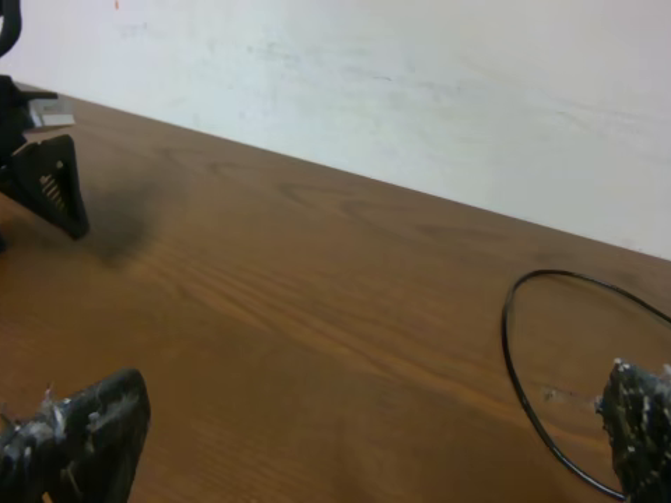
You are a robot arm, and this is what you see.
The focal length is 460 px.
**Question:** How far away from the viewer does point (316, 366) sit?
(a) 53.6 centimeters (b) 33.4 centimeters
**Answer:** (b) 33.4 centimeters

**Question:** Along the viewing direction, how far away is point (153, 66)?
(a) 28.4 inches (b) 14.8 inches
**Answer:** (a) 28.4 inches

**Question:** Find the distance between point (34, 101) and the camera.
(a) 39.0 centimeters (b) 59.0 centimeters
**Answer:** (a) 39.0 centimeters

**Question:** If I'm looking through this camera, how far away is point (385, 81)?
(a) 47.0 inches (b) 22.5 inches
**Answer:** (b) 22.5 inches

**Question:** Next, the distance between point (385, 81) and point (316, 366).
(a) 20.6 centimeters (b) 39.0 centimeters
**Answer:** (b) 39.0 centimeters

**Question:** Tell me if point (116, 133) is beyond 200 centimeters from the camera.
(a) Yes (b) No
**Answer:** (b) No

